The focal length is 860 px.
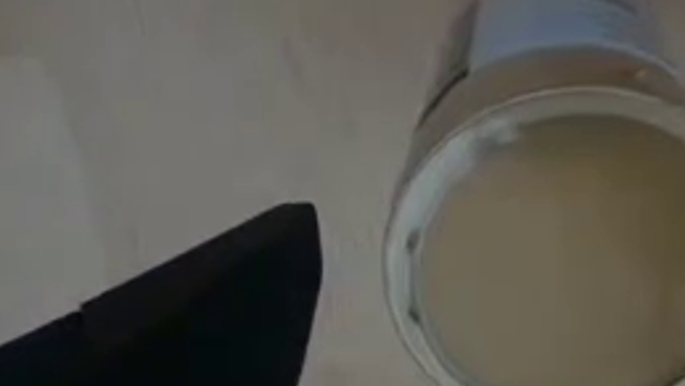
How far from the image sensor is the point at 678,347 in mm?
126

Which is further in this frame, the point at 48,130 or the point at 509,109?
the point at 48,130

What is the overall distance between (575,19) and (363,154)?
0.345ft

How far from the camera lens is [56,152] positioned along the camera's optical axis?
26.4cm

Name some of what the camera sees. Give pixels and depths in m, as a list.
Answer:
- tan-lidded jar [577,249]: 0.122 m

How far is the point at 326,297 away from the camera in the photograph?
26.8 cm

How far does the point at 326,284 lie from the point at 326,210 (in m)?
0.024

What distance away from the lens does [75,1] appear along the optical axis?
24.4 cm

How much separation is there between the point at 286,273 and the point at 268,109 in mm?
152

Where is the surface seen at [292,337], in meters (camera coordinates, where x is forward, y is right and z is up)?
(0.102, -0.005, -0.016)

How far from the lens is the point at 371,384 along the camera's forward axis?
0.278m

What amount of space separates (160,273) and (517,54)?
0.070m

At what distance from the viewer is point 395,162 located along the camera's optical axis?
9.70 inches

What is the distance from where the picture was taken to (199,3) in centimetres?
23.8

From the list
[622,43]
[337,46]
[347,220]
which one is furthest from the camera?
[347,220]

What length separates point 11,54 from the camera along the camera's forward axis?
254 mm

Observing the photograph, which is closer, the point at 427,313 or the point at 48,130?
the point at 427,313

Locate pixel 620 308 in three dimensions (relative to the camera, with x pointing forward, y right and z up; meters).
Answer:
(0.125, 0.041, -0.017)
